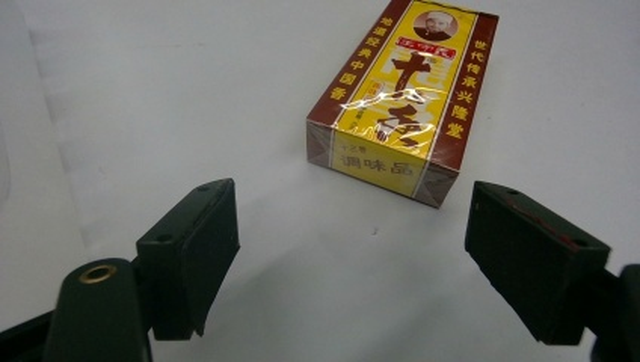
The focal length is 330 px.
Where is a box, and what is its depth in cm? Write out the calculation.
Location: (390, 118)
Edges: (337, 76), (473, 113)
Apparent span = √((473 - 337)² + (113 - 76)²) = 141 px
Actual span ≈ 5.7 cm
Distance = focal length × actual span / apparent span = 330 × 5.7 / 141 = 13.3 cm
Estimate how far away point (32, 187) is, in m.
0.132
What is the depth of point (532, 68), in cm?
18.8
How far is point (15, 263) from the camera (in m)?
0.113
